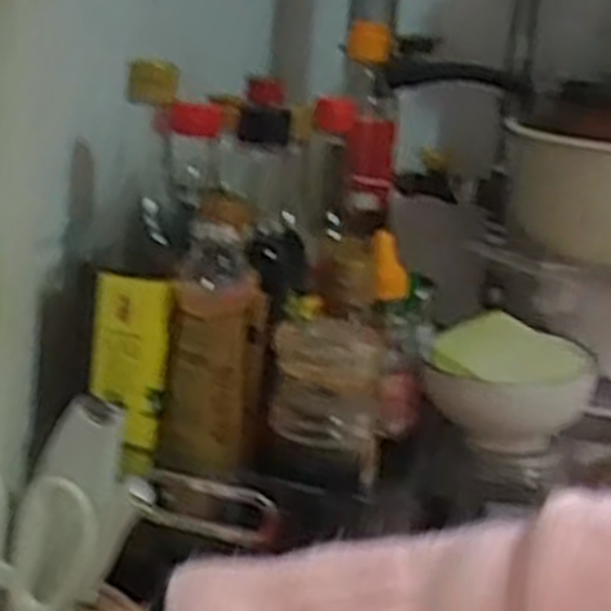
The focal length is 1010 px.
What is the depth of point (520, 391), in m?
0.662
